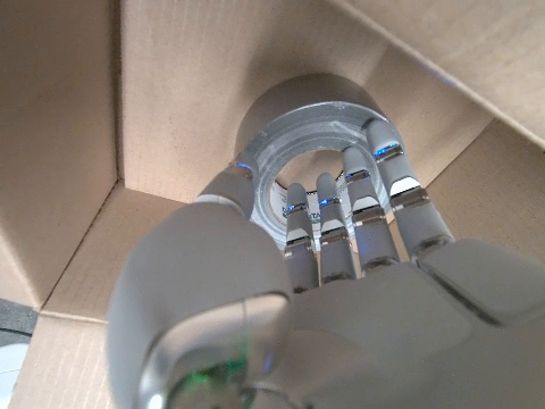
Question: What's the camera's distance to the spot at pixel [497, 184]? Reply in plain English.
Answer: The depth is 19cm.

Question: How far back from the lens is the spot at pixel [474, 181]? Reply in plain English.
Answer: That's 21cm.

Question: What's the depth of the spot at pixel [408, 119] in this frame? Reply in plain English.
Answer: The spot at pixel [408, 119] sits about 22cm away.

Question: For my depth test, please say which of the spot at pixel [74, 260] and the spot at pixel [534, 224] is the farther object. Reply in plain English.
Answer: Probably the spot at pixel [74, 260].

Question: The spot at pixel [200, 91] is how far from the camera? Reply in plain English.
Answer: Its depth is about 20cm.

